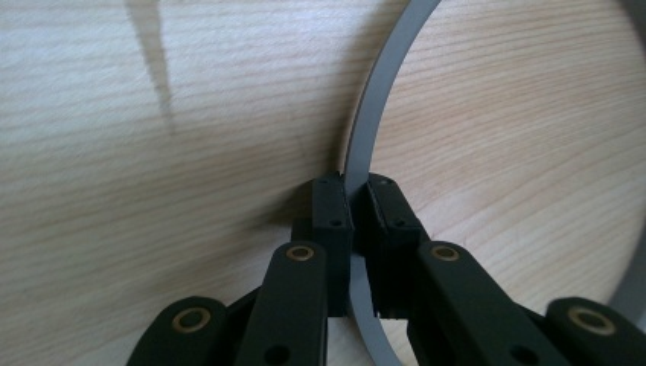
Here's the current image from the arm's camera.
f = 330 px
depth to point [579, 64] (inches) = 5.9
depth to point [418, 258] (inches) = 2.8
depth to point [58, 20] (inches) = 3.2
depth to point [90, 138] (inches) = 3.4
